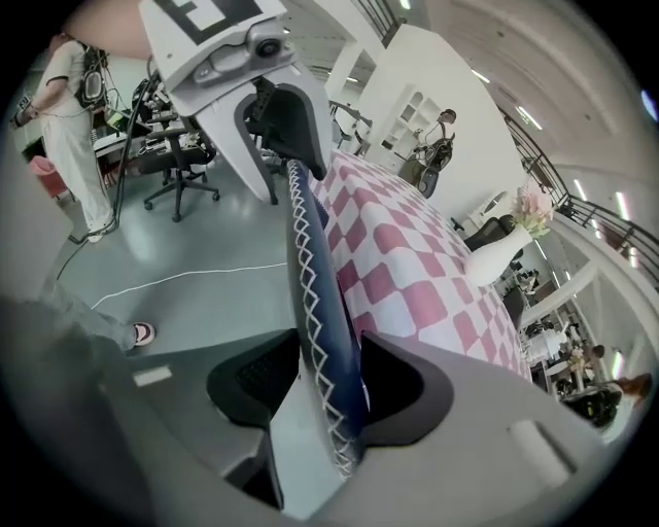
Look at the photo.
- I'd like the distance from the camera to the spot at x=218, y=204. Give it in centimetres.
- 112.3 centimetres
- Give me the depth of the spot at x=245, y=275. Give it in centimetres.
- 89.1 centimetres
- What distance separates the spot at x=277, y=163 from the camera in centimetres?
- 173.6 centimetres
- The spot at x=404, y=138 is less than 500 centimetres from camera, true? (yes/no)
- yes
